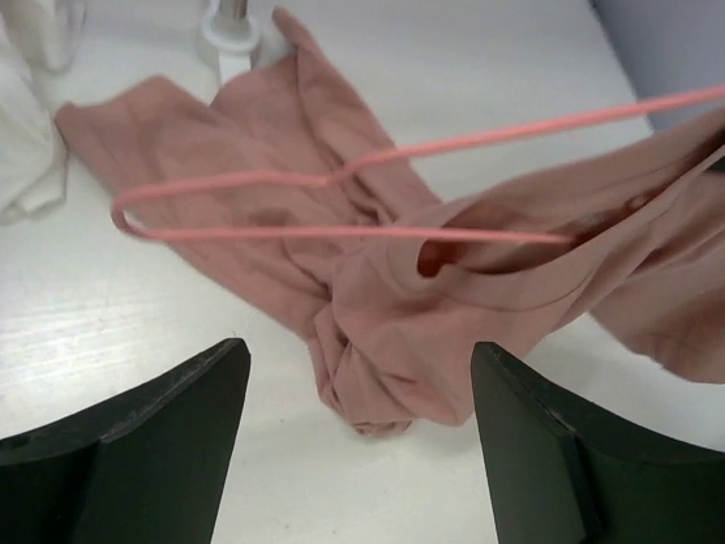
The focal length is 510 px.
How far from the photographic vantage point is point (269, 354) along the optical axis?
40.2cm

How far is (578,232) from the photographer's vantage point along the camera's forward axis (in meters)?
0.25

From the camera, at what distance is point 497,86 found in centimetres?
62.1

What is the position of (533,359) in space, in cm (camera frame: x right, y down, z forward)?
(16.6, 8.5, 48.6)

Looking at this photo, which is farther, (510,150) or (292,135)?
(510,150)

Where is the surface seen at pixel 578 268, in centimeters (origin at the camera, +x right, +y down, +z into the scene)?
(10.9, -0.2, 25.4)

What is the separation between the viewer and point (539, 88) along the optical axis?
2.124 feet

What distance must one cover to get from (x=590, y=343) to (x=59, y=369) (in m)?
0.47

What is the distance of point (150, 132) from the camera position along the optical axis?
420mm

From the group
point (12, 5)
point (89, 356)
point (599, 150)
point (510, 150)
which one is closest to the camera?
point (89, 356)

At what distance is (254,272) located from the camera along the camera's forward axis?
41.7 cm

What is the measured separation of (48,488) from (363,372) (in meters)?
0.31

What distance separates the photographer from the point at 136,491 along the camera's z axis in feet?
0.27

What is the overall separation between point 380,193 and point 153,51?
244 millimetres

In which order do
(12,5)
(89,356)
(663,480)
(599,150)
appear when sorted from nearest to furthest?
(663,480)
(89,356)
(12,5)
(599,150)

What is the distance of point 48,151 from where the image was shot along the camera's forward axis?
0.38 m

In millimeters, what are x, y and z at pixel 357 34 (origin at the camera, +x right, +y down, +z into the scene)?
(-5, -263, 573)

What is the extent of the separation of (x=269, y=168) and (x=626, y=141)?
49.7 cm

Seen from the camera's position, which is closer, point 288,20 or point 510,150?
point 288,20

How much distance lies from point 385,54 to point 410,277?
366mm

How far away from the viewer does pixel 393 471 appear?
15.67 inches

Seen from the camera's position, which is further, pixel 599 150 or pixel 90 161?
pixel 599 150

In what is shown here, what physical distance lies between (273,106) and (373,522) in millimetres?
362
